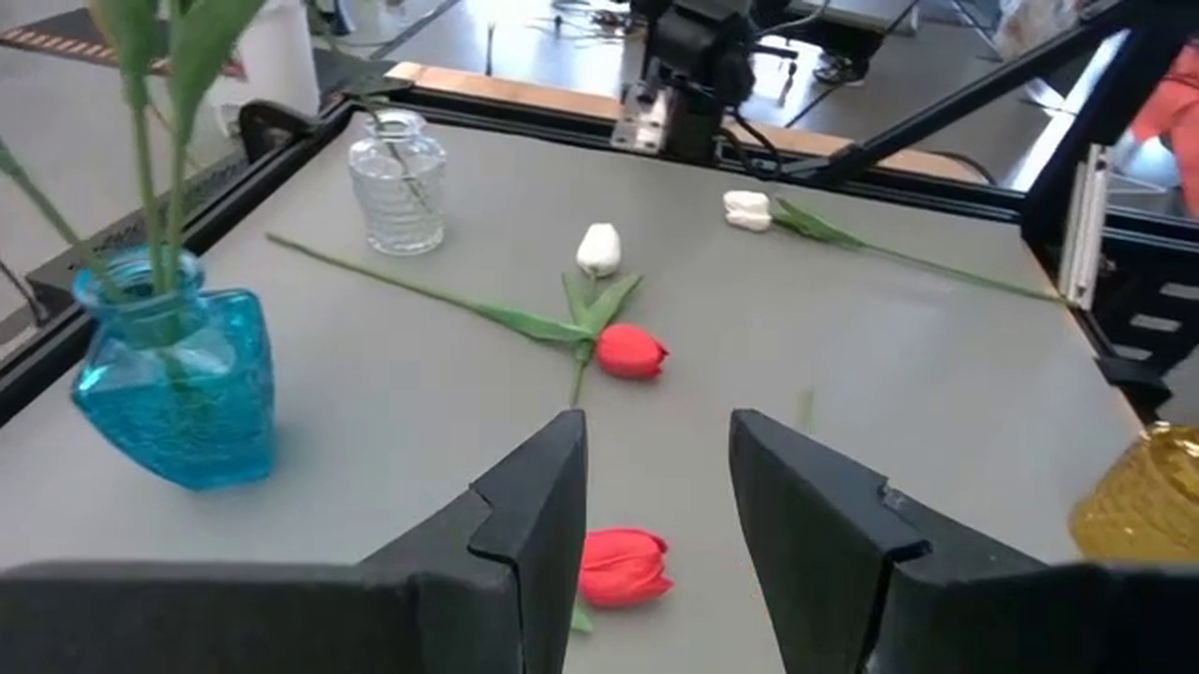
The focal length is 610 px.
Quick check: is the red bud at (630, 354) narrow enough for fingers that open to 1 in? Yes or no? no
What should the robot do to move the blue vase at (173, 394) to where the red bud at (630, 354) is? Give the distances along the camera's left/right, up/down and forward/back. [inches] 8.1 in to the right, 0.6 in up, 5.3 in forward
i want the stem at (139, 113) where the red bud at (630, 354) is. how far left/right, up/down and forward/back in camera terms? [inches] 7.8 in to the right, 3.8 in down, 6.5 in forward
